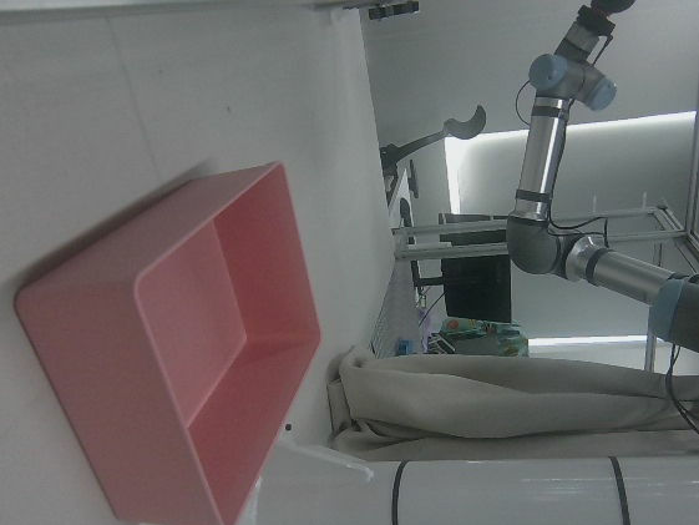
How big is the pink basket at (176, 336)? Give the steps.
True size ≈ 25.7 cm
Edge pixels: (138, 216), (261, 468)
Size in the image = √((261 − 138)² + (468 − 216)²) = 280 px
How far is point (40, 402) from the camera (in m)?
0.419
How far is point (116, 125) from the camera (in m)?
0.524
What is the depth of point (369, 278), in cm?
151.6
